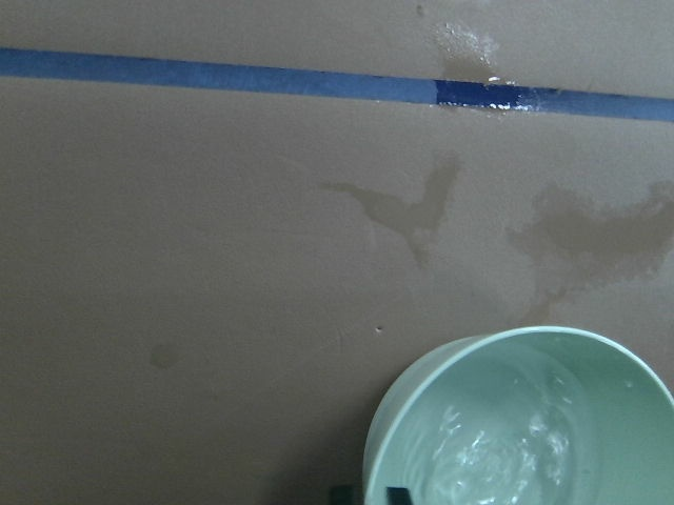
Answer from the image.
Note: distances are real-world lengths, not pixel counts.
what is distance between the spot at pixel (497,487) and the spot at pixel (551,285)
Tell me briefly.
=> About 84 millimeters.
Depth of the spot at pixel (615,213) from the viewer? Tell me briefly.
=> 211 millimeters, roughly.
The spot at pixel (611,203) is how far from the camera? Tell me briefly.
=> It's 210 millimeters away.
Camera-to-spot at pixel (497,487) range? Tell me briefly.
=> Depth: 192 millimeters.
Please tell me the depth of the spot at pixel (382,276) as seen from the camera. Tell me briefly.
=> 193 millimeters or so.
